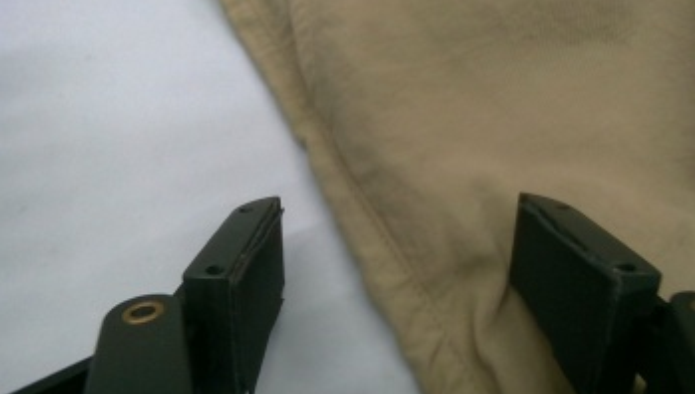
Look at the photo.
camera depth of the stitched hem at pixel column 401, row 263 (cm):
9
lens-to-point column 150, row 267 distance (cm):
11
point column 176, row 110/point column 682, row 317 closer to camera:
point column 682, row 317
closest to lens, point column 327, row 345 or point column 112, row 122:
point column 327, row 345
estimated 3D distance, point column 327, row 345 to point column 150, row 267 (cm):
5
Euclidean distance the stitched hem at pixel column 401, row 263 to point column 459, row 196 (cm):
2
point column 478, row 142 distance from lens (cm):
11
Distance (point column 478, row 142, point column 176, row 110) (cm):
9
